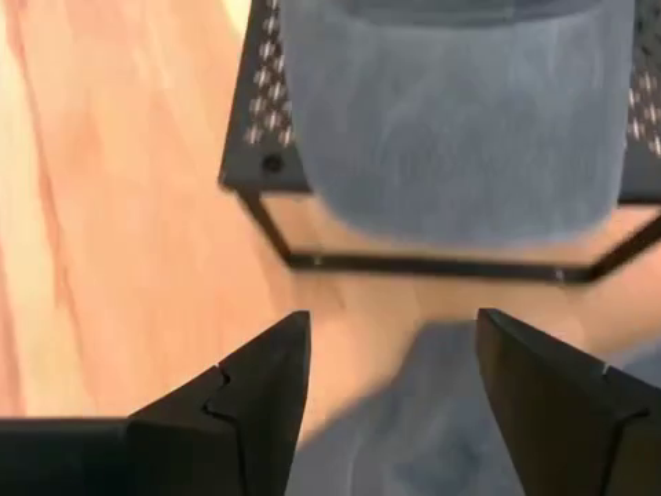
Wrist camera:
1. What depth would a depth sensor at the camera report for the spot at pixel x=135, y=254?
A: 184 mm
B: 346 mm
B
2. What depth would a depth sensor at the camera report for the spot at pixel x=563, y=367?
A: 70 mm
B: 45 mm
A
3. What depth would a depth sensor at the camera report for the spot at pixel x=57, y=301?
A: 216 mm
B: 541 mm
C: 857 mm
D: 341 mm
D
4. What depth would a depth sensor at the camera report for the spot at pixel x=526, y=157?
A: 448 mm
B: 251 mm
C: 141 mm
C
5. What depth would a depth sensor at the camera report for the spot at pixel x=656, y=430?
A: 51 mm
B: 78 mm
A
